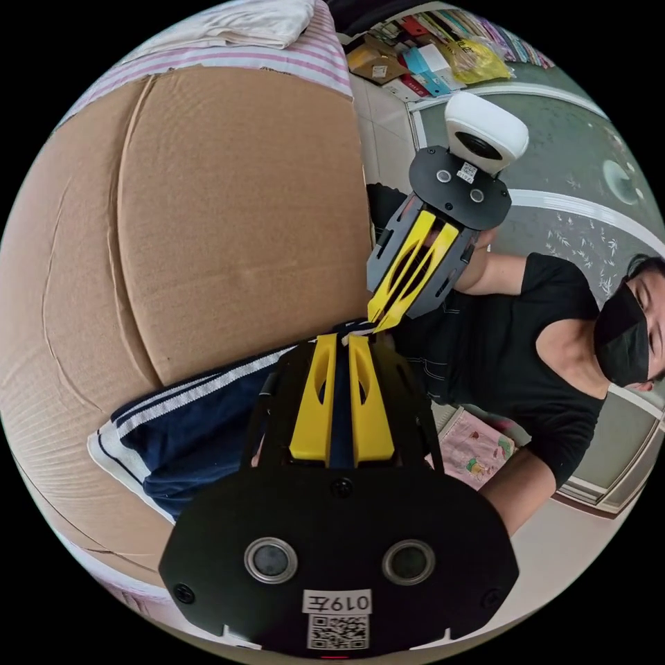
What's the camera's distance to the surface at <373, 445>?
6.5 cm
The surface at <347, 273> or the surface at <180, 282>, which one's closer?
the surface at <180, 282>
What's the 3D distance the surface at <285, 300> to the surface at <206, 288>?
9.0 cm
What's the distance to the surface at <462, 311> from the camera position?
52.2 cm
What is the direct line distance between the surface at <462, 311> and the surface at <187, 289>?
64.9 cm
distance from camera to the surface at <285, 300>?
22.2 cm
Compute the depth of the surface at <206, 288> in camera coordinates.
16.6 cm
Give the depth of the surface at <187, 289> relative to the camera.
15.5 cm
